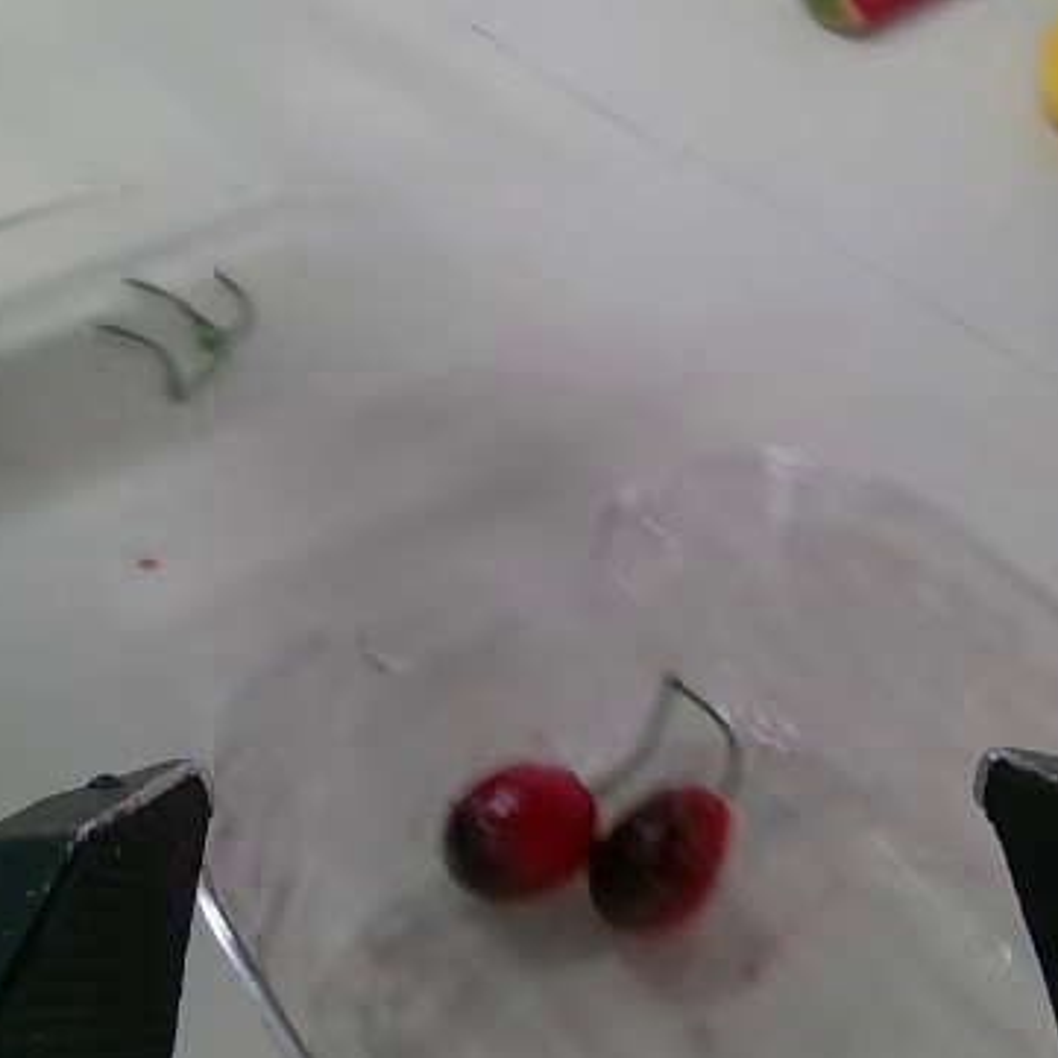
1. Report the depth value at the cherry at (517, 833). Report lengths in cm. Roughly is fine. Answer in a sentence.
The estimated depth of the cherry at (517, 833) from the camera is 23cm.
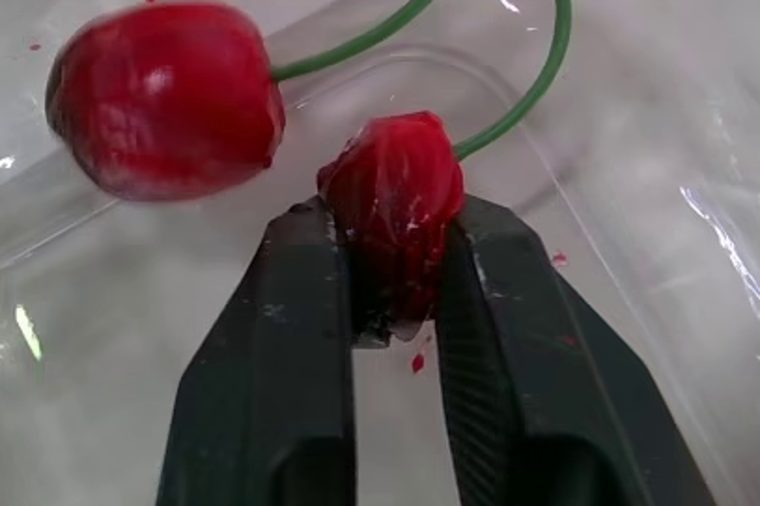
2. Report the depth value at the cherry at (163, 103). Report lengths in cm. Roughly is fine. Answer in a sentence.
The estimated depth of the cherry at (163, 103) from the camera is 9cm.
